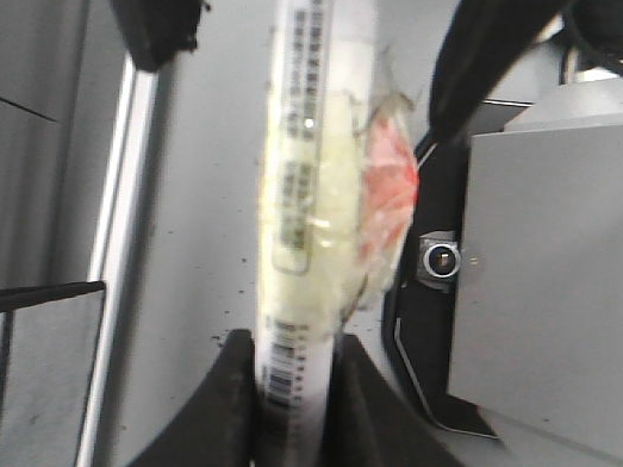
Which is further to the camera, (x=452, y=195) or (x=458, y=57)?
(x=452, y=195)

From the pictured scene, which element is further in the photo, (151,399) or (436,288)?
(151,399)

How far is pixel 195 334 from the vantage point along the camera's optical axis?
1.037m

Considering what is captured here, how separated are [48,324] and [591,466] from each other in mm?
523

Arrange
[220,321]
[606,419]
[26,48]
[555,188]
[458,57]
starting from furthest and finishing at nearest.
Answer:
[220,321]
[26,48]
[555,188]
[606,419]
[458,57]

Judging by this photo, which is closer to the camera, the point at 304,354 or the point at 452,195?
the point at 304,354

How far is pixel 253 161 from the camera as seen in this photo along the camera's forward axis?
1040 mm

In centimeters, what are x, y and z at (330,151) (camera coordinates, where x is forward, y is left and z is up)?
(8.3, -0.3, 1.2)

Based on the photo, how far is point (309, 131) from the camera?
8.2cm

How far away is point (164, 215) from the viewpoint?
1042 mm

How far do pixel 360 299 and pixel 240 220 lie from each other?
947 mm

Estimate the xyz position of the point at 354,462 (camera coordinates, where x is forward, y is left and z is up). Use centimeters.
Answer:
(8.3, -0.6, -3.2)

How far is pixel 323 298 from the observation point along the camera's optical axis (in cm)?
9.1

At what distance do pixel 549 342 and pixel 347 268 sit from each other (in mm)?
579

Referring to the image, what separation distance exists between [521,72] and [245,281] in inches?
23.61

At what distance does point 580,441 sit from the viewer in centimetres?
55.2

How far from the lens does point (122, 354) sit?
104.0 centimetres

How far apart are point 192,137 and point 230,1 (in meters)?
0.257

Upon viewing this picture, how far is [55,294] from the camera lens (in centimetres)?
51.7

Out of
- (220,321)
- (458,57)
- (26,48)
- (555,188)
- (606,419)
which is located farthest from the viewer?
(220,321)

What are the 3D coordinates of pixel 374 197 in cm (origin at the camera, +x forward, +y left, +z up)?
(9.5, -1.0, 0.6)

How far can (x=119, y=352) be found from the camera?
1040 mm

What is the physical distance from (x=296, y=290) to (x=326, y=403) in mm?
23
